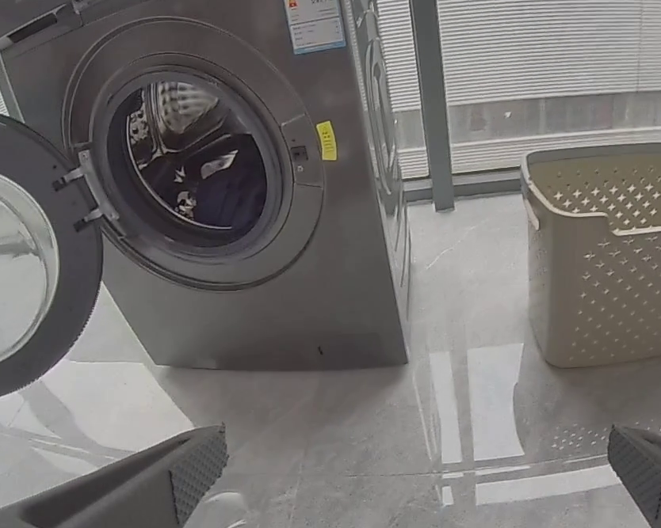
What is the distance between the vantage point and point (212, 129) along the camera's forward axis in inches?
25.83

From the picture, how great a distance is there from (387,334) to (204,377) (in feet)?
1.44

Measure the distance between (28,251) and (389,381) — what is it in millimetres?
674

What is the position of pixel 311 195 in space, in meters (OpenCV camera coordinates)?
(-0.028, -0.099, 0.602)

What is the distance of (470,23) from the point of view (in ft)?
3.36

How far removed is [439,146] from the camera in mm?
1145

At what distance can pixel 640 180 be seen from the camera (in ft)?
2.17

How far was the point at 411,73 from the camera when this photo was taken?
1115mm

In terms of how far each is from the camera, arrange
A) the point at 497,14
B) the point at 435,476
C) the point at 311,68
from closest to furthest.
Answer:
the point at 311,68 < the point at 435,476 < the point at 497,14

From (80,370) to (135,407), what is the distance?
0.27m

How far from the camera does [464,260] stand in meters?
1.03

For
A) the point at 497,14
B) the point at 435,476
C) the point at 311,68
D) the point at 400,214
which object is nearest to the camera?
the point at 311,68

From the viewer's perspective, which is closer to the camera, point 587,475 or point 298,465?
point 587,475

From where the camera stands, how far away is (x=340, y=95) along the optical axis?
1.643 ft

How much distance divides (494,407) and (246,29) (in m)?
0.71

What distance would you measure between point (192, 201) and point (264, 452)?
0.47m

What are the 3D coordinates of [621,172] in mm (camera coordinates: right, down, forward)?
(563, -174, 662)

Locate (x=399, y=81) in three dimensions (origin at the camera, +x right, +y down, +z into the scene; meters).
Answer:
(0.196, -0.545, 1.144)

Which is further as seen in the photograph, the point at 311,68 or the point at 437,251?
the point at 437,251

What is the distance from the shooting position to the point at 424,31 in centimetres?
96.0

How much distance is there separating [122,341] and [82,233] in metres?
0.52

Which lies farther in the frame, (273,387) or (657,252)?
(273,387)

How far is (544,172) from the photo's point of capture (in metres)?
0.70
